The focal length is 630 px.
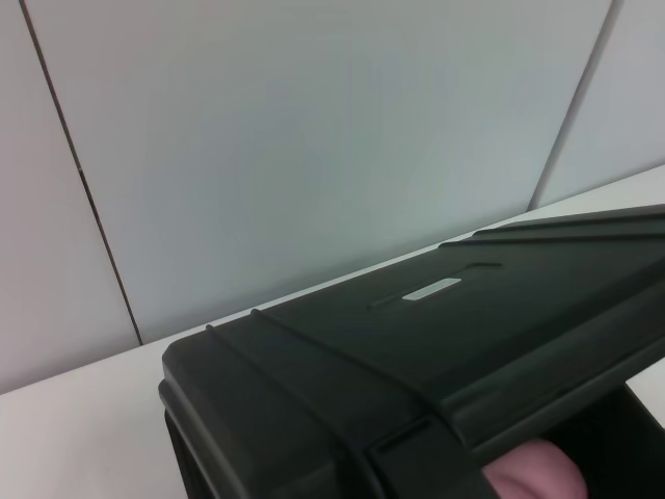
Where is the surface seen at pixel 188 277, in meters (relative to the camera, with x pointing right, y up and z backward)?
(-0.100, -0.014, -0.448)

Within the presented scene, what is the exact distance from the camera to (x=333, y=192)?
45.6 cm

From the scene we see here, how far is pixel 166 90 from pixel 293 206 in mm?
134

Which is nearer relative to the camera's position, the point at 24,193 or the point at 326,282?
the point at 24,193

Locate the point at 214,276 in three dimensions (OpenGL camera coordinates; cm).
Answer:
(-8.5, -1.4, -46.0)

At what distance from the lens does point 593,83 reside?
1.654 ft

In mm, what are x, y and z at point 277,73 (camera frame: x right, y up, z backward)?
(-30, 105, -363)

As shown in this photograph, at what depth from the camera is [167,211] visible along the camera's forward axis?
1.304 ft

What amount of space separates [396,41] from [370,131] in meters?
0.06

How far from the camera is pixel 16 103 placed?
0.31 meters

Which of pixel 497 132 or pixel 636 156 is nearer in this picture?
pixel 497 132

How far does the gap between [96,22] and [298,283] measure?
0.867 ft

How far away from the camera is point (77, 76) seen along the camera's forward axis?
1.021 ft

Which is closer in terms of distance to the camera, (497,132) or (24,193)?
(24,193)

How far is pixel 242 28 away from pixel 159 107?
6.1 cm

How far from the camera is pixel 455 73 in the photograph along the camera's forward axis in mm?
430

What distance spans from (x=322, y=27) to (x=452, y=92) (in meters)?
0.12

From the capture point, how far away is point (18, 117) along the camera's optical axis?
1.026 feet

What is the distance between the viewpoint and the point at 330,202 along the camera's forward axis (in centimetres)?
46.2

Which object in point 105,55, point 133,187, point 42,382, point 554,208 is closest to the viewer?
point 105,55

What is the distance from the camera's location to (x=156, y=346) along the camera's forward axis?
1.541 feet

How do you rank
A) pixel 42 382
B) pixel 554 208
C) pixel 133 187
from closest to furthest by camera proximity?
pixel 133 187 → pixel 42 382 → pixel 554 208

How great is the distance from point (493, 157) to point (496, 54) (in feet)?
0.33
